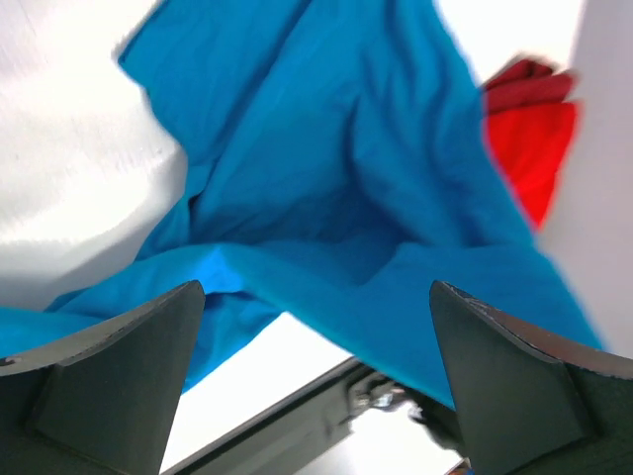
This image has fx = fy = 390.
Which of these two is further from the camera: the surface at (263, 449), the surface at (573, 162)? The surface at (573, 162)
How far would I have to move to get from the surface at (501, 426) to the surface at (107, 329) in a straight line? No need to be exact. About 10 cm
Is it the case that the surface at (448, 223) is closer to the camera than the surface at (97, 119)? No
I'd like to know which is nearer the camera: the surface at (53, 436) or the surface at (501, 426). The surface at (53, 436)
How far is the surface at (107, 329) from me, looking through this camera? No need to be exact. About 9 cm
Can you measure the surface at (53, 436) to the surface at (573, 162)? No need to be exact. About 64 cm
If I drew a straight line from the surface at (263, 449) to the surface at (97, 119), how long would it be? No need to be exact. About 41 cm
